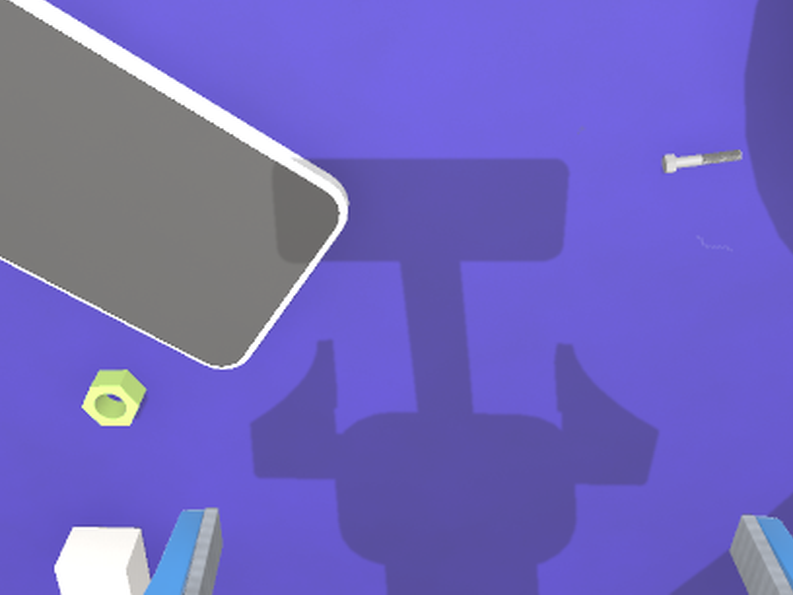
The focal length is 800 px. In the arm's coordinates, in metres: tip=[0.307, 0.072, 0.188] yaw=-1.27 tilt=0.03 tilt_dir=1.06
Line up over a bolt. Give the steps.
Bolt: pixel (698, 160)
Where the gripper would land: (437, 128)
Gap right in the picture ≈ 0.070 m
Gap up in the picture ≈ -0.006 m
Picture right, in the arm's axes = (cos(yaw), sin(yaw)) = (cos(-1.27), sin(-1.27)) = (0.296, -0.955)
Picture up, in the arm's axes = (-sin(yaw), cos(yaw)) = (0.955, 0.296)
Move = gap right * picture right + gap up * picture up = 0.070 * (0.296, -0.955) + (-0.006) * (0.955, 0.296) = (0.015, -0.069) m
Target = tip + move = (0.307, 0.072) + (0.015, -0.069) = (0.322, 0.003) m
Distance to move = sqrt(0.015^2 + (-0.069)^2) = 0.071 m
Already lined up (within 0.02 m)? 0.071 >= 0.02, so no
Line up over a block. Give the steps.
Block: pixel (103, 562)
Where the gripper would land: (437, 128)
Gap right in the picture ≈ -0.110 m
Gap up in the picture ≈ -0.154 m
Picture right, in the arm's axes = (cos(yaw), sin(yaw)) = (cos(-1.27), sin(-1.27)) = (0.296, -0.955)
Picture up, in the arm's axes = (-sin(yaw), cos(yaw)) = (0.955, 0.296)
Move = gap right * picture right + gap up * picture up = -0.110 * (0.296, -0.955) + (-0.154) * (0.955, 0.296) = (-0.180, 0.059) m
Target = tip + move = (0.307, 0.072) + (-0.180, 0.059) = (0.127, 0.131) m
Distance to move = sqrt((-0.180)^2 + 0.059^2) = 0.189 m
Already lined up (within 0.02 m)? 0.189 >= 0.02, so no
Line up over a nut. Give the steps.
Nut: pixel (111, 407)
Where the gripper would land: (437, 128)
Gap right in the picture ≈ -0.102 m
Gap up in the picture ≈ -0.096 m
Picture right, in the arm's axes = (cos(yaw), sin(yaw)) = (cos(-1.27), sin(-1.27)) = (0.296, -0.955)
Picture up, in the arm's axes = (-sin(yaw), cos(yaw)) = (0.955, 0.296)
Move = gap right * picture right + gap up * picture up = -0.102 * (0.296, -0.955) + (-0.096) * (0.955, 0.296) = (-0.122, 0.069) m
Target = tip + move = (0.307, 0.072) + (-0.122, 0.069) = (0.185, 0.141) m
Distance to move = sqrt((-0.122)^2 + 0.069^2) = 0.140 m
Already lined up (within 0.02 m)? 0.140 >= 0.02, so no
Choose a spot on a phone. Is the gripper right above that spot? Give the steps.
Phone: pixel (30, 133)
Where the gripper would land: (437, 128)
Gap right in the picture ≈ -0.108 m
Gap up in the picture ≈ 0.000 m
Picture right, in the arm's axes = (cos(yaw), sin(yaw)) = (cos(-1.27), sin(-1.27)) = (0.296, -0.955)
Picture up, in the arm's axes = (-sin(yaw), cos(yaw)) = (0.955, 0.296)
Move = gap right * picture right + gap up * picture up = -0.108 * (0.296, -0.955) + 0.000 * (0.955, 0.296) = (-0.032, 0.103) m
Target = tip + move = (0.307, 0.072) + (-0.032, 0.103) = (0.275, 0.175) m
Distance to move = sqrt((-0.032)^2 + 0.103^2) = 0.108 m
Lined up (within 0.02 m)? 0.108 >= 0.02, so no
